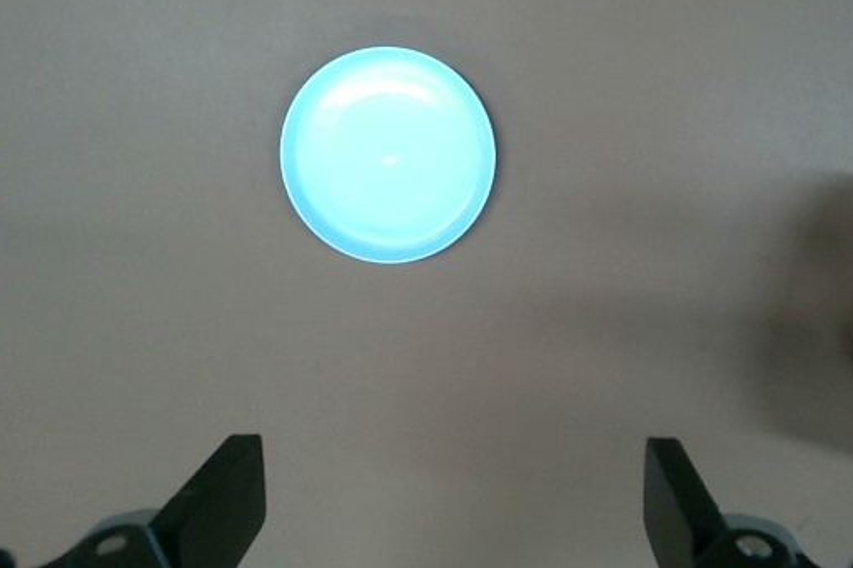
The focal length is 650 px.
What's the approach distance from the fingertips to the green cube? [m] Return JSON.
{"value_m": null}
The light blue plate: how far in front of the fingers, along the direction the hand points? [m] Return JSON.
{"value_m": 0.414}
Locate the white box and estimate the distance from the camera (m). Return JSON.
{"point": null, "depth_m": null}
